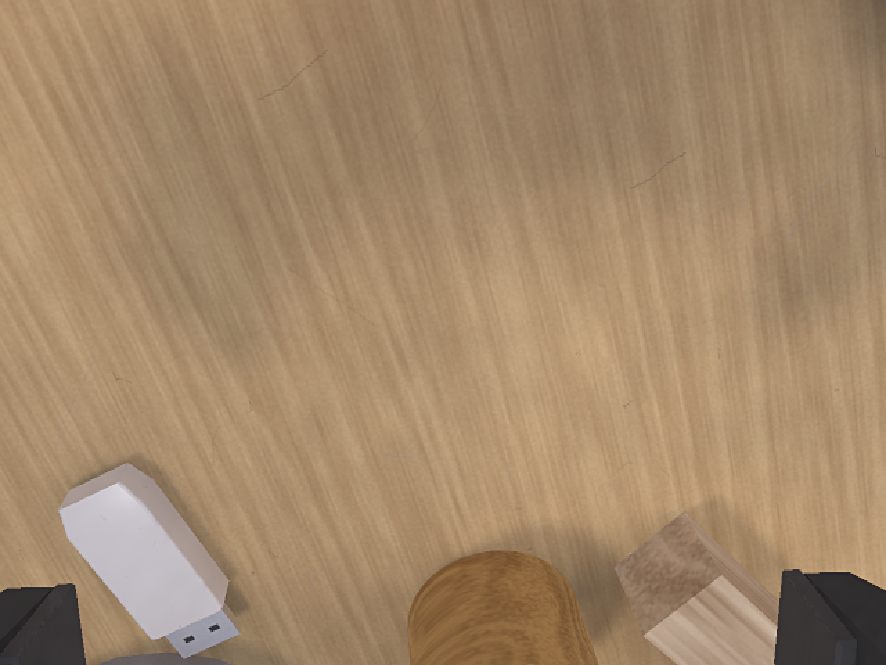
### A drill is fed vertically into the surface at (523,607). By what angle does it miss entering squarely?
90 degrees

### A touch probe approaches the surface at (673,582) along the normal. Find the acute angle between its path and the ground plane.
0 degrees

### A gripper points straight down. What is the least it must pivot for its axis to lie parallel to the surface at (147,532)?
90 degrees

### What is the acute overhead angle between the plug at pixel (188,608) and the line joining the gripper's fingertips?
65 degrees

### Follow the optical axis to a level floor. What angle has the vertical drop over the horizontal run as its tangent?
67 degrees

